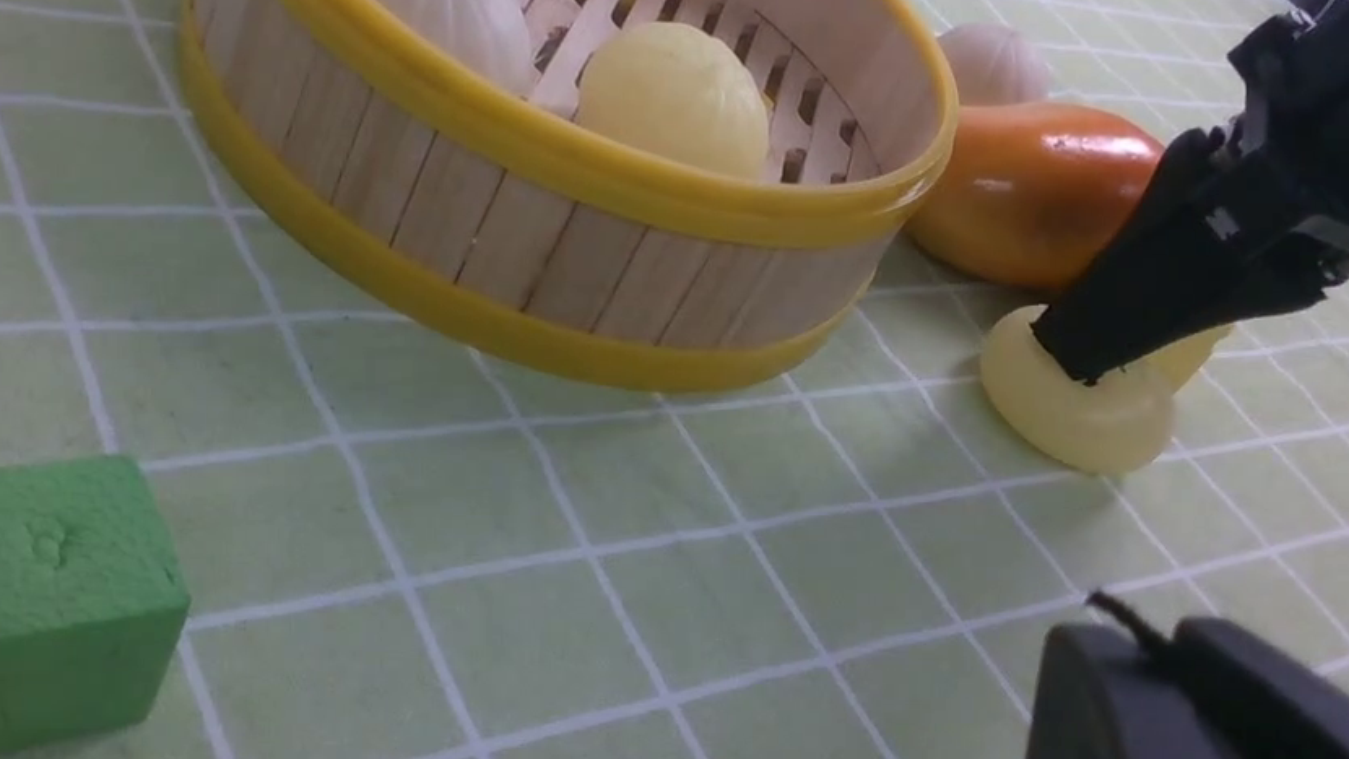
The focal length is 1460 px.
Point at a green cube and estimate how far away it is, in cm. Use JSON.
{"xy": [39, 592], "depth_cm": 23.0}
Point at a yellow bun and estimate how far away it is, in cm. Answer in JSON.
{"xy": [668, 91], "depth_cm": 37.8}
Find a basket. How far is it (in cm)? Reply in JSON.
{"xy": [631, 270], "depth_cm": 35.0}
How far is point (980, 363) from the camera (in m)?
0.449
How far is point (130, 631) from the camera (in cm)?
23.6
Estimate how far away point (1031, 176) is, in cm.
46.6
